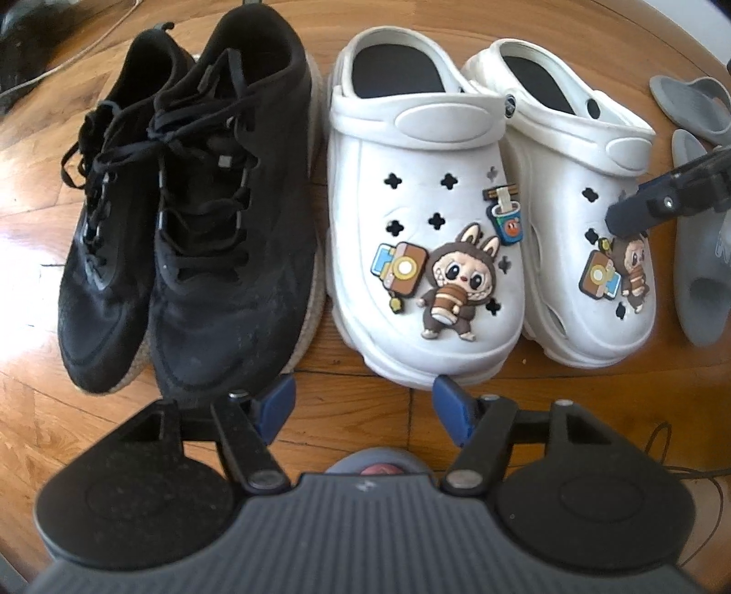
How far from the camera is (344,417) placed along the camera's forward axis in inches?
8.22

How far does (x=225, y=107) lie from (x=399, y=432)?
21.7 cm

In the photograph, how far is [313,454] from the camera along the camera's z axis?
20.4 cm

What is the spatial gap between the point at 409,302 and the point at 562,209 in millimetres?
101

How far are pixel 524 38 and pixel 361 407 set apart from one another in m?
0.401

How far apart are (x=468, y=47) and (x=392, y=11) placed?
0.305ft

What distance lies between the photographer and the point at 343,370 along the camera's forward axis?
0.699 ft

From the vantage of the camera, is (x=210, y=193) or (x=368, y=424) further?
(x=368, y=424)

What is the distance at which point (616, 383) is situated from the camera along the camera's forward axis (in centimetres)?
21.3

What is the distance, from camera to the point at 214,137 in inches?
5.89

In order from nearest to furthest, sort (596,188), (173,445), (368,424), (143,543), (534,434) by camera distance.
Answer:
(143,543) → (173,445) → (534,434) → (596,188) → (368,424)

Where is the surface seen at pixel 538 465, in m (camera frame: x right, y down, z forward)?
(0.036, 0.035, 0.061)

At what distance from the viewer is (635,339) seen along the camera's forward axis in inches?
6.05

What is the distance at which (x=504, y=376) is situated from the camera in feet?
0.698

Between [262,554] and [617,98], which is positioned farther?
[617,98]

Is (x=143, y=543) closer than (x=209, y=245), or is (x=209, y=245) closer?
(x=143, y=543)

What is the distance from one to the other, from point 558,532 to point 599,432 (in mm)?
42

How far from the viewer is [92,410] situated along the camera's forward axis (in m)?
0.198

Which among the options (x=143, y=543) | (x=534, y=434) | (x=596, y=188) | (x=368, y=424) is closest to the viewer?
(x=143, y=543)

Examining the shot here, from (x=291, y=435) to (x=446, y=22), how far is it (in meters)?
0.407

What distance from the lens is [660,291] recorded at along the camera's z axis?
22.2 cm

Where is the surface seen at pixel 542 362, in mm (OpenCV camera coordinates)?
(121, 43, 214)

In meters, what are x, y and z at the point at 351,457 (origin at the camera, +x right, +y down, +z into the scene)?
(-0.012, 0.096, 0.194)
